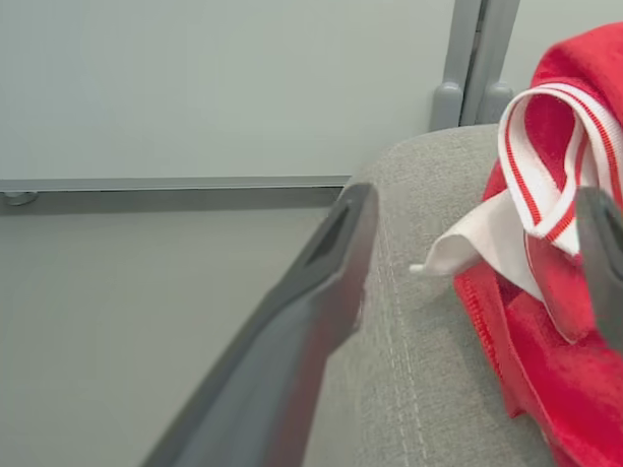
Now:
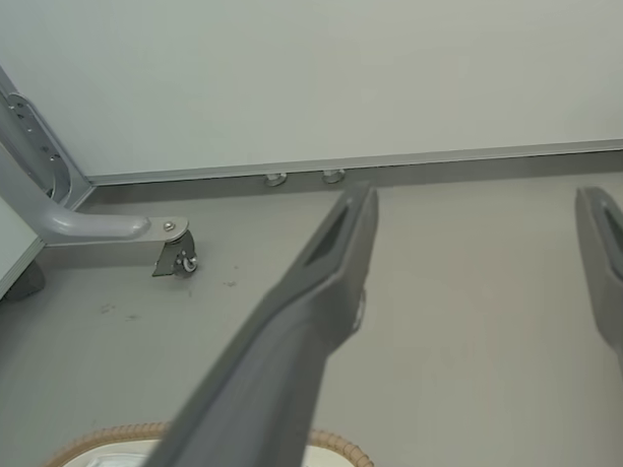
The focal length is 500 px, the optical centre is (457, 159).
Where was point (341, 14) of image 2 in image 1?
[13, 9]
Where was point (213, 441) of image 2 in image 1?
on the gripper
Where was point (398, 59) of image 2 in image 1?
[95, 70]
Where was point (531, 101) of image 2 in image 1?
[263, 130]
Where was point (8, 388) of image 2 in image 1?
out of view
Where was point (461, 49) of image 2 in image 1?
[177, 67]
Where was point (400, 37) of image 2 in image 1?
[96, 44]
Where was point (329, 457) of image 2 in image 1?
out of view
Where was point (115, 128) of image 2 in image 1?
out of view
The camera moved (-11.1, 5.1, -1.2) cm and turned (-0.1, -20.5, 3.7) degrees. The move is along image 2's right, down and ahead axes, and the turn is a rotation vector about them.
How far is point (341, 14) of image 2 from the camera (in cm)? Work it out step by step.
In image 1: (13, 9)
Lens distortion: too large to triangulate
Depth ≈ 61.5 cm
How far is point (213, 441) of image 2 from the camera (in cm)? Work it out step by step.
In image 1: it moves with the camera, so can't triangulate
Depth ≈ 5.9 cm
